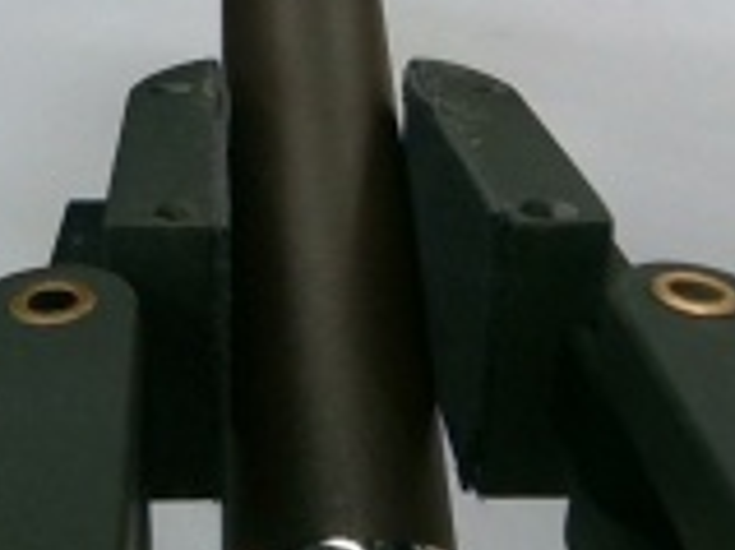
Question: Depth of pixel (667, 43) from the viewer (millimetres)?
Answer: The camera is 276 millimetres from pixel (667, 43).

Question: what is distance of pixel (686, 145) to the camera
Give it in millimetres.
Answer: About 245 millimetres.

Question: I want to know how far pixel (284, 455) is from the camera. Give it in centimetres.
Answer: Its depth is about 8.1 centimetres.

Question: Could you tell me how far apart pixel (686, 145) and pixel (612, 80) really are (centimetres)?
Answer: Close to 3.2 centimetres.

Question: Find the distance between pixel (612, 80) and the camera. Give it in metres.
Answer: 0.268 metres or so.

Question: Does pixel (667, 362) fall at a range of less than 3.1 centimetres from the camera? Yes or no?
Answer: no

